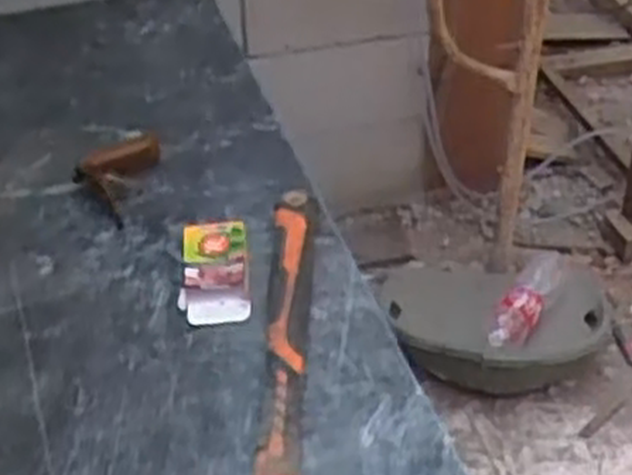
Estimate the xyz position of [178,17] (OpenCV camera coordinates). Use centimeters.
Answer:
(-15.9, -25.7, 118.8)

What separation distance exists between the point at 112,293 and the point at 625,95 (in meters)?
1.912

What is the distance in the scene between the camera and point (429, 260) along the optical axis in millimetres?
2007

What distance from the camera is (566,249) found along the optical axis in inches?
80.45

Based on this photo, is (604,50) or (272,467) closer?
(272,467)

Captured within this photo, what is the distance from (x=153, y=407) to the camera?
2.523 feet

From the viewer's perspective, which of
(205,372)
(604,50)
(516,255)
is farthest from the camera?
(604,50)

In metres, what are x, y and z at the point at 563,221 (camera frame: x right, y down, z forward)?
(0.525, -0.034, 2.099)

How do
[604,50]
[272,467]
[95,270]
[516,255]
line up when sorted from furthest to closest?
[604,50] → [516,255] → [95,270] → [272,467]

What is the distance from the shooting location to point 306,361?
2.567ft

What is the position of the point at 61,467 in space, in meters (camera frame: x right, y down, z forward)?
(-0.176, 0.160, 0.735)

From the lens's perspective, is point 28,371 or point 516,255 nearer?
point 28,371

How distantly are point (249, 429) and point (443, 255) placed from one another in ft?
4.308

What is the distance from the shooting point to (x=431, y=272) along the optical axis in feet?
6.558

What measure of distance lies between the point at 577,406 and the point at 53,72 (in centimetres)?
107.1

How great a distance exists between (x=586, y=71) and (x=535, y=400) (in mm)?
1069

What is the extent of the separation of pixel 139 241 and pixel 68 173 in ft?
0.388

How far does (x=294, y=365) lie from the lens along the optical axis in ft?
2.478

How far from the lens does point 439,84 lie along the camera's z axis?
6.168 feet

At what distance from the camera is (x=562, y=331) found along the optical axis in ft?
5.887

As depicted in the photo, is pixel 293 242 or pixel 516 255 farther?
pixel 516 255

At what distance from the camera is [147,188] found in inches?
37.58

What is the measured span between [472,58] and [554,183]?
0.625 metres
